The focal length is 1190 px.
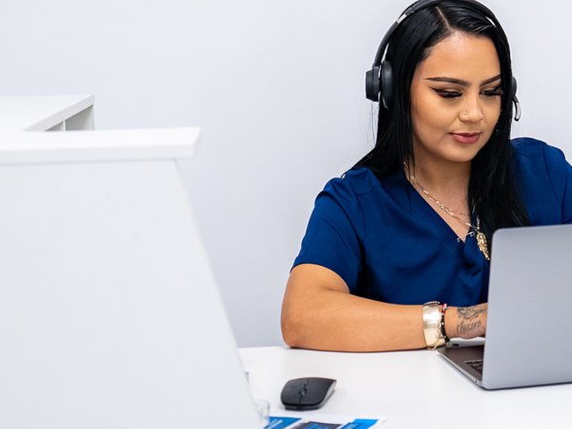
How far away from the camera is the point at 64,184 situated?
1.25 meters

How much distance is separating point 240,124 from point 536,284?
48.5 inches

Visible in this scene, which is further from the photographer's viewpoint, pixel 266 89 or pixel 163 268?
pixel 266 89

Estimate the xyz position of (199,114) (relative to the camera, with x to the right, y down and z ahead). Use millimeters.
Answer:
(-189, -223, 2652)

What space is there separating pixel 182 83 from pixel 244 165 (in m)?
0.23

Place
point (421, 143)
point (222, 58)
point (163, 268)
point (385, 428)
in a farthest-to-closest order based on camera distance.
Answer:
point (222, 58), point (421, 143), point (385, 428), point (163, 268)

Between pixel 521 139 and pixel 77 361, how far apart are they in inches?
54.8

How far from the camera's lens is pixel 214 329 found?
1.28 meters

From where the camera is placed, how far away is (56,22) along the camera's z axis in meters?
2.61

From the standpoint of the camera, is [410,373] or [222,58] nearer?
[410,373]

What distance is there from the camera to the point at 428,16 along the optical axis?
7.10 ft

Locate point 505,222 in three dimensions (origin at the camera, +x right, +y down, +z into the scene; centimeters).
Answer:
(41, 2, 223)

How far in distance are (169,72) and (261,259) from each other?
0.47 meters

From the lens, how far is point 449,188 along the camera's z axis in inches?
89.5

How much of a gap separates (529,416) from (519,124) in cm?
126

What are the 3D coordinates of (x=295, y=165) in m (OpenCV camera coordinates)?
(0.02, -0.11, 2.69)

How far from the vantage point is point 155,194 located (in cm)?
125

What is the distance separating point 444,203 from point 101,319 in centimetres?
110

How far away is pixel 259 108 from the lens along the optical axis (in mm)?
2658

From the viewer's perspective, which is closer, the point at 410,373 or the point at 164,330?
the point at 164,330

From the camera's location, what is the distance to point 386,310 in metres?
1.94

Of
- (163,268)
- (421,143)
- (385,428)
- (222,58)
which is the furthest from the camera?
(222,58)

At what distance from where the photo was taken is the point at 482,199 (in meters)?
2.24
